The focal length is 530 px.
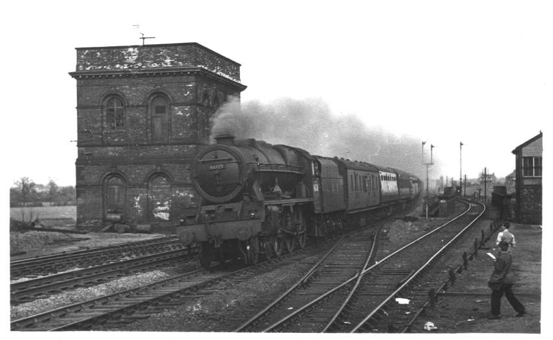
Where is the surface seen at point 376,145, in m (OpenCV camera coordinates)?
(8.26, -1.99, 44.00)

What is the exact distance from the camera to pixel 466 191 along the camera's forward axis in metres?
71.1

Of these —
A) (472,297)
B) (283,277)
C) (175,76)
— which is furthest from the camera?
(175,76)

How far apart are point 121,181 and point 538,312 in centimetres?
2196

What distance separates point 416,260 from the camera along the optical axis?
15.1 m

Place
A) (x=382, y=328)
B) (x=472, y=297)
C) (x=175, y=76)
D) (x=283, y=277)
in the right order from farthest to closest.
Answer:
(x=175, y=76)
(x=283, y=277)
(x=472, y=297)
(x=382, y=328)

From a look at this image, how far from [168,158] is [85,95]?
5.47 m

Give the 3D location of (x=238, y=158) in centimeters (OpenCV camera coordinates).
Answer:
(-97, -30, 1356)

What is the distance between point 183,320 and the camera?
29.6 feet

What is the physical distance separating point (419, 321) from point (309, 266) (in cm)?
574

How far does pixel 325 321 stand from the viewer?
28.6ft

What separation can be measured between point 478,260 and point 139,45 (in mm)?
19087

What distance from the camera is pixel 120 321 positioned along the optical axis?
349 inches

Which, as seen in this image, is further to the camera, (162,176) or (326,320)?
(162,176)

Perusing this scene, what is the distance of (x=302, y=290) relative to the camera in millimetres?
11156

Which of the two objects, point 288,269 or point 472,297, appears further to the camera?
point 288,269

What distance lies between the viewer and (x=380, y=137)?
41.7 metres

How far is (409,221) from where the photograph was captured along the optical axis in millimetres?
28156

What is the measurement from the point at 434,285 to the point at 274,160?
235 inches

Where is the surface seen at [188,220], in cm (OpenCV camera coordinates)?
(-225, 131, 1370)

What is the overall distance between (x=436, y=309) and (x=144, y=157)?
791 inches

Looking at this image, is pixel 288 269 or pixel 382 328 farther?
pixel 288 269

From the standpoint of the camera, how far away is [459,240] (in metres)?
19.9
